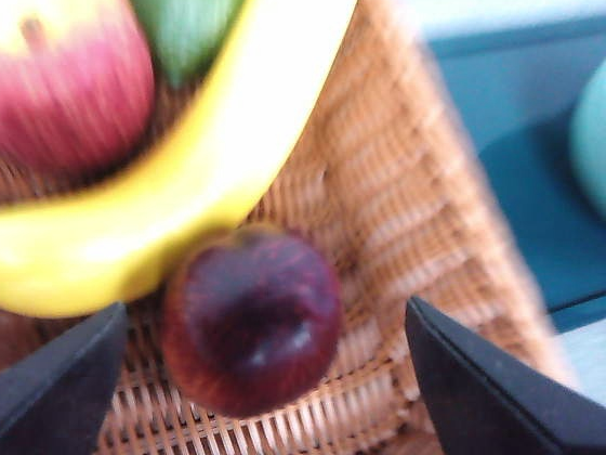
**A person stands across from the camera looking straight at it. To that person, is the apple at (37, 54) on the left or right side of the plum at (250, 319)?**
right

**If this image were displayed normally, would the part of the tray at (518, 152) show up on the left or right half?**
right

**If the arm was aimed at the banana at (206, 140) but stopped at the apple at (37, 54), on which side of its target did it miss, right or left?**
left

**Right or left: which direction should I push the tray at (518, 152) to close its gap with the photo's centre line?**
left

